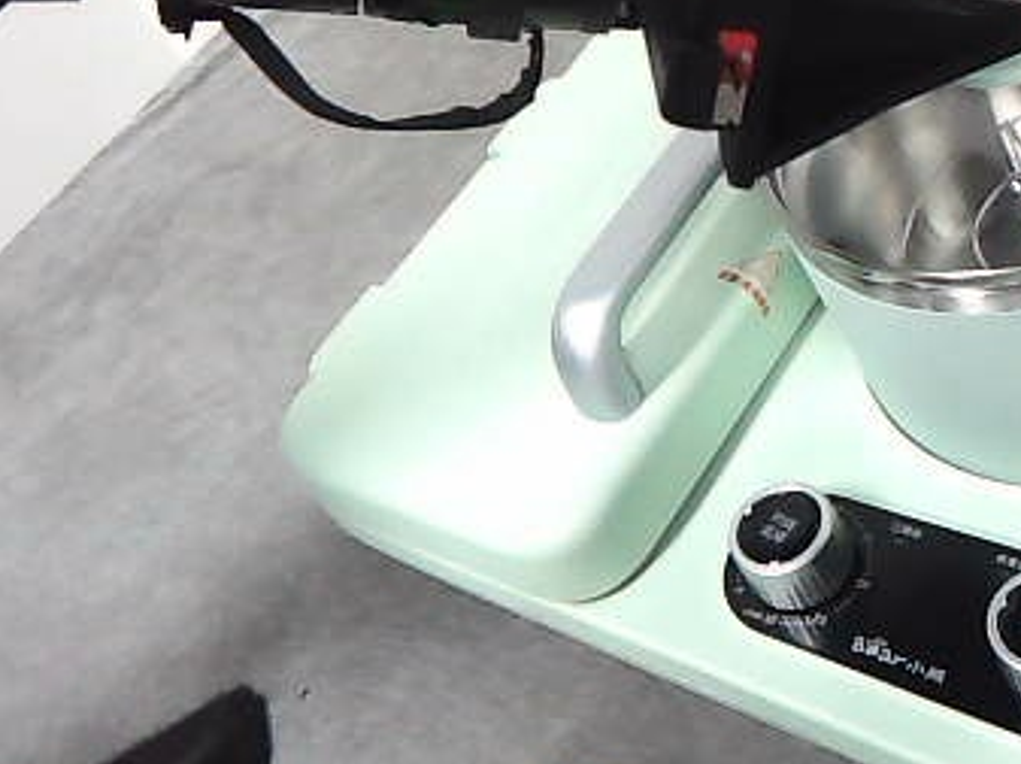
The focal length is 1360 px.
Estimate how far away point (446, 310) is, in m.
0.504
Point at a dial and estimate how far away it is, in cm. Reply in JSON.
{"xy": [795, 553], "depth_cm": 39.0}
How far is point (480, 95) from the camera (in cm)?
77.0
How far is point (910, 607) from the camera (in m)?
0.385
